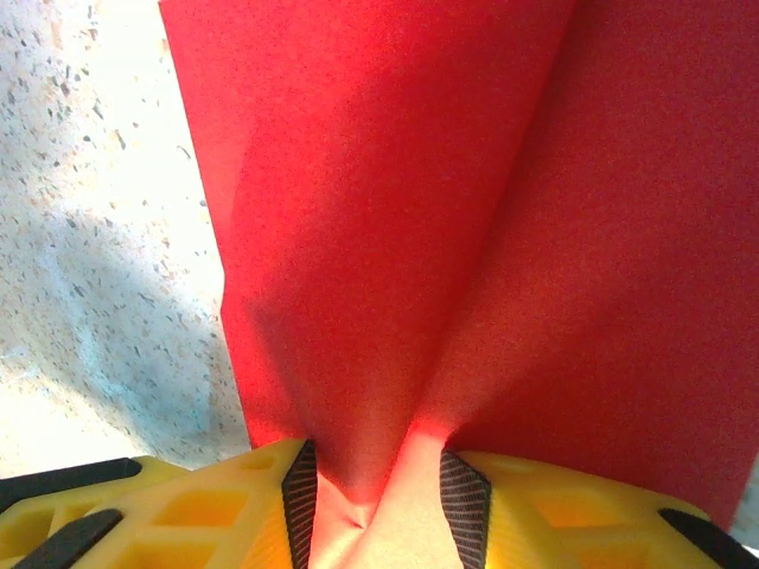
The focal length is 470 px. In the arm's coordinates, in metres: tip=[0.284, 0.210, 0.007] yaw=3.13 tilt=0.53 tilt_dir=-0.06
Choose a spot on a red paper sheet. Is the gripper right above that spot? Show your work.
Red paper sheet: pixel (483, 206)
Spot straight below the gripper: (388, 461)
Offset right in the image ~ 0.015 m
Offset up in the image ~ 0.054 m
Image right, in the arm's axes = (cos(yaw), sin(yaw)) = (cos(3.13), sin(3.13)) = (-1.000, 0.012)
Image up, in the arm's axes = (-sin(yaw), cos(yaw)) = (-0.012, -1.000)
Move = offset right * image right + offset up * image up = 0.015 * (-1.000, 0.012) + 0.054 * (-0.012, -1.000) = (-0.016, -0.054) m
New position = tip + move = (0.284, 0.210) + (-0.016, -0.054) = (0.268, 0.156) m
Distance to move = sqrt((-0.016)**2 + (-0.054)**2) = 0.056 m
Lined up (within 0.02 m)? 0.056 >= 0.02, so no
